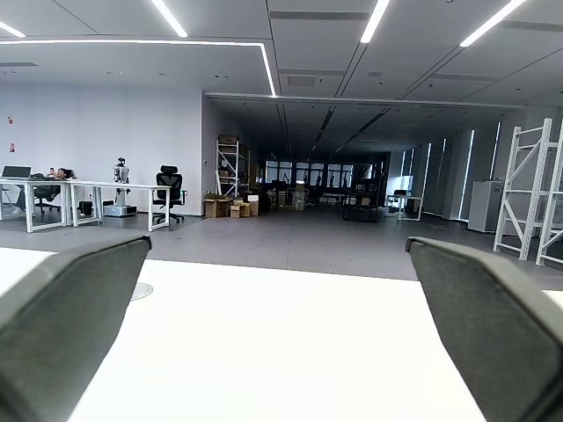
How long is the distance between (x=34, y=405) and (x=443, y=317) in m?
0.10

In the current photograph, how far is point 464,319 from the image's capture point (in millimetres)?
69

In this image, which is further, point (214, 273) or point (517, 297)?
point (214, 273)

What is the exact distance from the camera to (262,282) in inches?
15.82

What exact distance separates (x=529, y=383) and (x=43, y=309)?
95 millimetres

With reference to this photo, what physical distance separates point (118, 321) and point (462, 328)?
0.10 meters

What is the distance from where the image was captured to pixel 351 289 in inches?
15.61

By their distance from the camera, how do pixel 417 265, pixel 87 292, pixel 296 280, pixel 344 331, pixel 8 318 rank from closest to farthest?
pixel 8 318, pixel 87 292, pixel 417 265, pixel 344 331, pixel 296 280

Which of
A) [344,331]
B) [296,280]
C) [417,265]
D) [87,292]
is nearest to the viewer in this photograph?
[87,292]

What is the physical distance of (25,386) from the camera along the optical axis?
0.05 metres

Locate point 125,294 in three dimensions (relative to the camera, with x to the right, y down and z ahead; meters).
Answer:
(-0.051, 0.022, 0.087)

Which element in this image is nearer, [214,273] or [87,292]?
[87,292]

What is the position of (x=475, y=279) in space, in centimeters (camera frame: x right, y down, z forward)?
(4.6, 1.3, 6.4)

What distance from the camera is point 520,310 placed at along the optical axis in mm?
52

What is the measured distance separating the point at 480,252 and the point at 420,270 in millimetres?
25

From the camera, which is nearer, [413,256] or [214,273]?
[413,256]

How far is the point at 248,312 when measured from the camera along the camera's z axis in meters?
0.32

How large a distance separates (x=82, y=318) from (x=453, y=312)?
0.10 m

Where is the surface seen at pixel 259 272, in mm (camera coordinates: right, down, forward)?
(-37, 76, 441)

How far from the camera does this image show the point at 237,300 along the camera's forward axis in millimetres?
345

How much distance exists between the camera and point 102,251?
0.236 ft

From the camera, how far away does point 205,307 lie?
32.2cm
